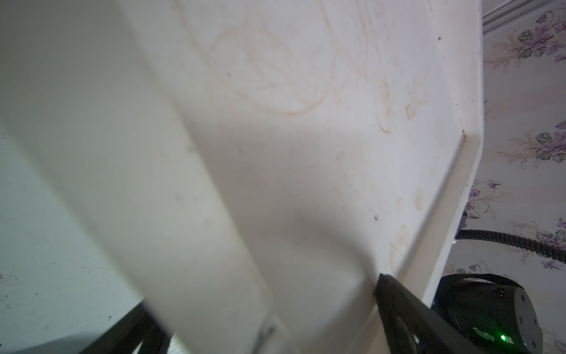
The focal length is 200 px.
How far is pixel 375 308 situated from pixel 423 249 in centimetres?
5.0

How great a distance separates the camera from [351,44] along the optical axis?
0.282 feet

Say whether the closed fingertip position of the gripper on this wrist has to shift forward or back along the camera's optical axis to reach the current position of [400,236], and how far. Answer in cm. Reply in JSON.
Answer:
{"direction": "forward", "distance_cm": 2.7}

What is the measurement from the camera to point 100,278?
0.21 m

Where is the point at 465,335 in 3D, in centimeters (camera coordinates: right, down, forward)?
(21.4, 17.3, 22.7)

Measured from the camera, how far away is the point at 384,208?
0.11m

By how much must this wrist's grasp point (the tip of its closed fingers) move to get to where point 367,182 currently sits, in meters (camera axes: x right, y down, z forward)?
(0.043, -0.047, 0.002)

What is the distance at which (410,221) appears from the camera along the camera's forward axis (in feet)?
0.42

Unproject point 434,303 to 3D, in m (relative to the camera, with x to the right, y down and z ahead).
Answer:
(0.207, 0.162, 0.266)

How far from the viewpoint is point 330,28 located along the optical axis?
7.7cm

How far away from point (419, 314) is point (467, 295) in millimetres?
266

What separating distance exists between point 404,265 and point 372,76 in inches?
4.15

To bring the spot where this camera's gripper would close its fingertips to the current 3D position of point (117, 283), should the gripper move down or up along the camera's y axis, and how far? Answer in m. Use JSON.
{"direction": "down", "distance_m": 0.063}

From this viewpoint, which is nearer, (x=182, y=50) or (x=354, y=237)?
(x=182, y=50)

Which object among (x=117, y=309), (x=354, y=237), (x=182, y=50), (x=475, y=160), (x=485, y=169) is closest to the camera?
(x=182, y=50)

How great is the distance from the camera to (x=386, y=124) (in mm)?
107

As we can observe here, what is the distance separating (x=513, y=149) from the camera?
527 millimetres

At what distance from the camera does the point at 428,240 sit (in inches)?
5.18

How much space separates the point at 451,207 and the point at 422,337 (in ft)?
0.37

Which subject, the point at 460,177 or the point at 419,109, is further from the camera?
the point at 460,177

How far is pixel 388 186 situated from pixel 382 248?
33 millimetres

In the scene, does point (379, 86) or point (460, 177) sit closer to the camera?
point (379, 86)

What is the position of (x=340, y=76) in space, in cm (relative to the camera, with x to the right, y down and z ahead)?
(2.5, -3.8, 8.2)

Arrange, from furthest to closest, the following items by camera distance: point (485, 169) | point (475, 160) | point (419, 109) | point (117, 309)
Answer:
point (485, 169)
point (117, 309)
point (475, 160)
point (419, 109)

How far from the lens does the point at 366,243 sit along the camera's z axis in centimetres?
10.2

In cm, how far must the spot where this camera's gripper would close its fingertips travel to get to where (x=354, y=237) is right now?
4.2
